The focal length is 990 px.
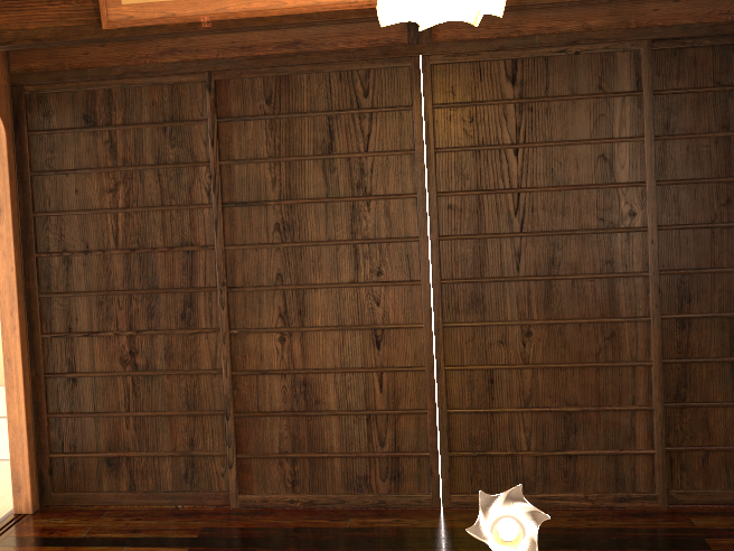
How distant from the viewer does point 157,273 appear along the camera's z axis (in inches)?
180

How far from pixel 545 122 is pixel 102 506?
2700mm

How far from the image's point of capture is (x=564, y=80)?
4276 millimetres

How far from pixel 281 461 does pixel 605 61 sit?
2.27 m

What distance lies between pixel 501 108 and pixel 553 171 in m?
0.35

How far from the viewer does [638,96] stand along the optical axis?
4.26m

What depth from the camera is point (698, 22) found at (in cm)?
419

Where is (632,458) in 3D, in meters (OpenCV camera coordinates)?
(1.14, 0.79, 4.42)

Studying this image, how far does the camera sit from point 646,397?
4388 millimetres

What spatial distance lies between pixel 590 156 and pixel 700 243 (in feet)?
1.97

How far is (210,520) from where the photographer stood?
444cm

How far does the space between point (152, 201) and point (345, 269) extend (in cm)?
95

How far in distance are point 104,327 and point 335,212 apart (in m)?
1.23

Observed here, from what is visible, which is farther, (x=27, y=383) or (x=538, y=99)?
(x=27, y=383)

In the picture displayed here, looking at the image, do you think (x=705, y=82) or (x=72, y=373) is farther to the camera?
(x=72, y=373)

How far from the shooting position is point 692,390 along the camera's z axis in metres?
4.41

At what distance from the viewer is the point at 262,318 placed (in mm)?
4498

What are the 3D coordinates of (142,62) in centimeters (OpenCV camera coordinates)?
(-102, -97, 440)

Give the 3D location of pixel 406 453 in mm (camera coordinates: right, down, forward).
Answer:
(174, 790, 4490)

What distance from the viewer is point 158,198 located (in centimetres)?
453

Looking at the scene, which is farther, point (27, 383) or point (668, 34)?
point (27, 383)
